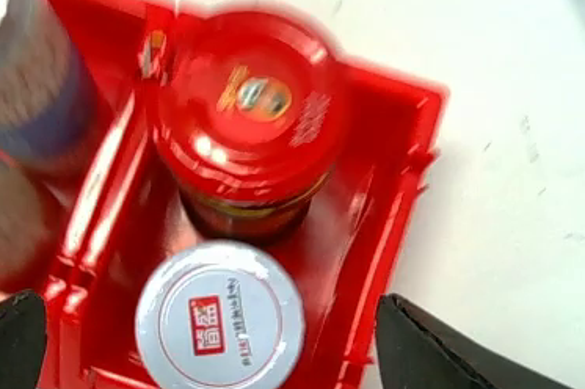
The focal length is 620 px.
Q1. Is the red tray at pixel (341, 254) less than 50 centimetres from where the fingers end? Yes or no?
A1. yes

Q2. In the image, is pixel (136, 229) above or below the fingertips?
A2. above

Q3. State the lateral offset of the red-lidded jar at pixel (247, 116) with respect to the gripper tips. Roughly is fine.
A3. right 1 centimetre

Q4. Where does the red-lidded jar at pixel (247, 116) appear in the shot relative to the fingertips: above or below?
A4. above

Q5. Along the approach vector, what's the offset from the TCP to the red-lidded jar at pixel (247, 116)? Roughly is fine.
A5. 7 centimetres

